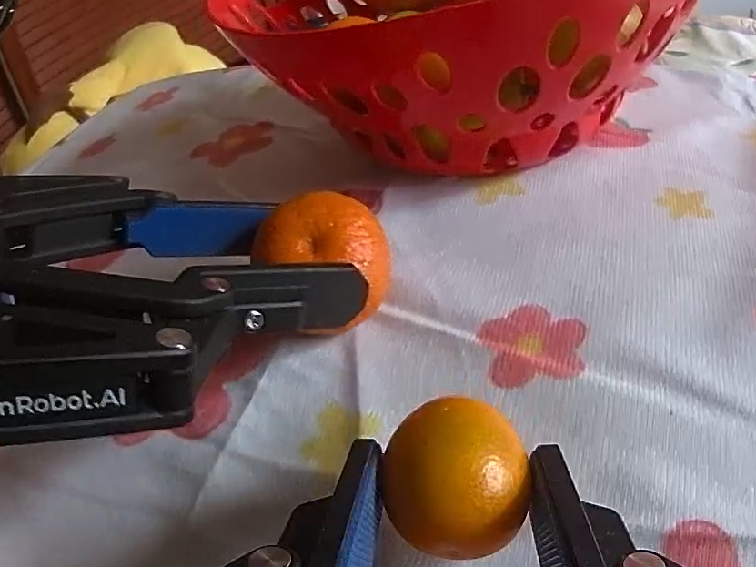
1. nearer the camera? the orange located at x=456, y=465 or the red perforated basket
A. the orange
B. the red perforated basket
A
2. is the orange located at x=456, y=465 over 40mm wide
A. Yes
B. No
B
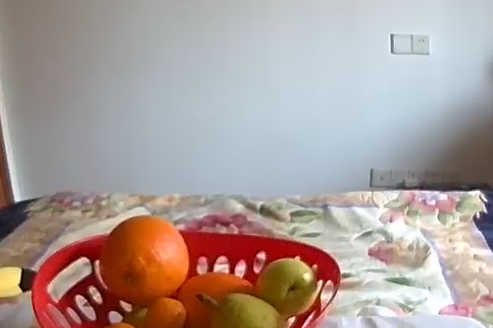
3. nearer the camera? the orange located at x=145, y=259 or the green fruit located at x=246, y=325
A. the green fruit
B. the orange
A
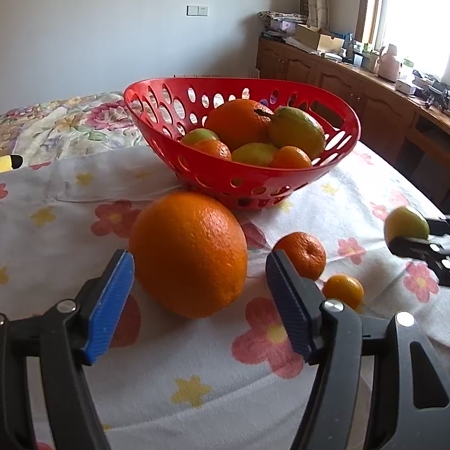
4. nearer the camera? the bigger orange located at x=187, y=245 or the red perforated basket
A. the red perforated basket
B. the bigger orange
B
